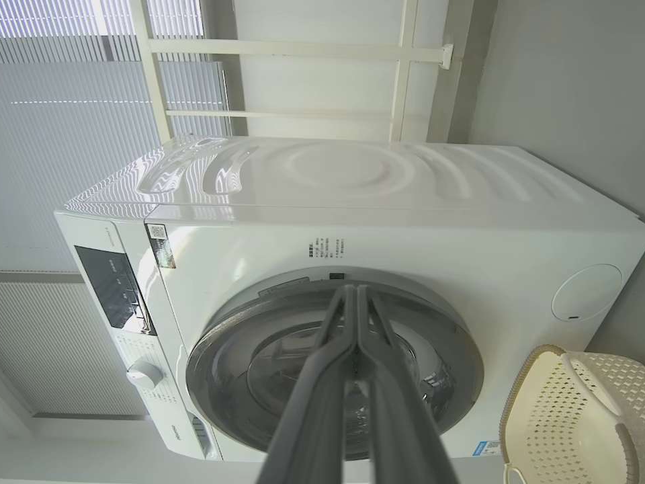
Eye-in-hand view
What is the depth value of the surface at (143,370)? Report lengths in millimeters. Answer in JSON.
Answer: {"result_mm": 554}
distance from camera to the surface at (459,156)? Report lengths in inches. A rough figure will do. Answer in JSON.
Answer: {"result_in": 24}
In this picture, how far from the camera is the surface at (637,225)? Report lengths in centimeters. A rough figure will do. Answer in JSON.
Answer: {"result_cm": 39}
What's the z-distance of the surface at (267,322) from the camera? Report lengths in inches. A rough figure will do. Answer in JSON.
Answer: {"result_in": 17}
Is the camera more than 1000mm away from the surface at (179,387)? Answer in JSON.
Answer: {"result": false}
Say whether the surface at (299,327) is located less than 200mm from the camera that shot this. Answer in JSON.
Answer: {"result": false}
